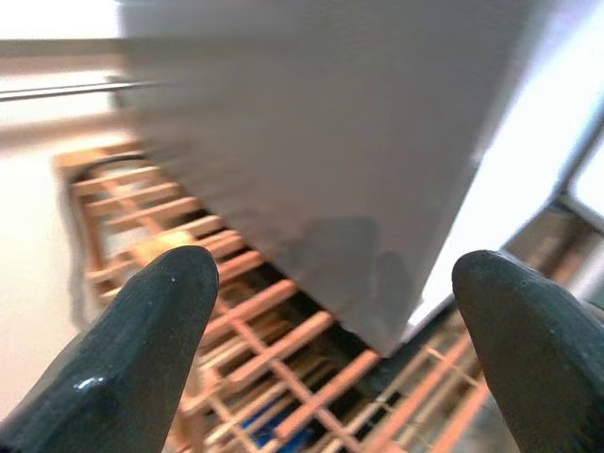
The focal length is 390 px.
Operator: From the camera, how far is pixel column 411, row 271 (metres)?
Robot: about 0.242 m
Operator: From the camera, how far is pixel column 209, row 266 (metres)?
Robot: about 0.096 m
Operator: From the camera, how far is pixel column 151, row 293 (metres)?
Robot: about 0.072 m
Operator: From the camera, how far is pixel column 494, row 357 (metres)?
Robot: about 0.083 m
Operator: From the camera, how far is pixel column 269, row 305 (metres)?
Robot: about 0.325 m
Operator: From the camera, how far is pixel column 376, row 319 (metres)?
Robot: about 0.281 m
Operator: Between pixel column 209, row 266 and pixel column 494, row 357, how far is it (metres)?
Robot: about 0.068 m
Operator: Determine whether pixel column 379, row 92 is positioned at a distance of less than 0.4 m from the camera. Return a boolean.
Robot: true
